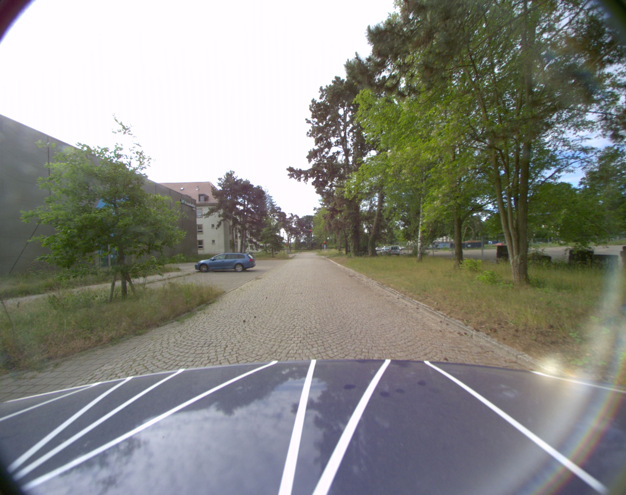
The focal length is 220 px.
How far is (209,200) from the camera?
1932 inches

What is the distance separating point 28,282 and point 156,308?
32.3 feet

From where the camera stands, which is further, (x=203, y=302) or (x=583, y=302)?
(x=203, y=302)

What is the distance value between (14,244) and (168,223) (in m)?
16.2

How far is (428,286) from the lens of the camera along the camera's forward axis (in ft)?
23.2

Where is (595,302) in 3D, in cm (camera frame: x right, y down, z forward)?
(597, 111, 466)

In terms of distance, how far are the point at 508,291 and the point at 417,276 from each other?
4.35 meters

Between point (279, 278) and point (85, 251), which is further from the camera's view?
point (279, 278)

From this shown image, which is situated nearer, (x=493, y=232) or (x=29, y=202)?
(x=493, y=232)

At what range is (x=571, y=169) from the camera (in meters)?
5.66

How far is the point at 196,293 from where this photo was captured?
7.45 metres

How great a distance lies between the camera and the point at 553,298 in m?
5.04

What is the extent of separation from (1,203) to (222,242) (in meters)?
35.2

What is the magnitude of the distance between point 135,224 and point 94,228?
828mm

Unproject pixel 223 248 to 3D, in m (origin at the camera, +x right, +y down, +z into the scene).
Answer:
(-20.01, -0.35, 48.28)

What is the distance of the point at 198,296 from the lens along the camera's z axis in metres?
7.25

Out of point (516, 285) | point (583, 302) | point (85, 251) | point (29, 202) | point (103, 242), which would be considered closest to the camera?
point (583, 302)

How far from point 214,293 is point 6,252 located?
15821 mm

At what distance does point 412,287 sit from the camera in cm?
759

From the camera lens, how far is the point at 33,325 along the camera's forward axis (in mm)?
4517

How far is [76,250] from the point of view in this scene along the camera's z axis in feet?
20.1

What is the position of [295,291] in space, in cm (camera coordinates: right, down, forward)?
(-77, 166, 873)

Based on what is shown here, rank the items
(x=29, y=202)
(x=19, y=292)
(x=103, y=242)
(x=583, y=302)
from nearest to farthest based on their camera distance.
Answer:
(x=583, y=302) → (x=103, y=242) → (x=19, y=292) → (x=29, y=202)
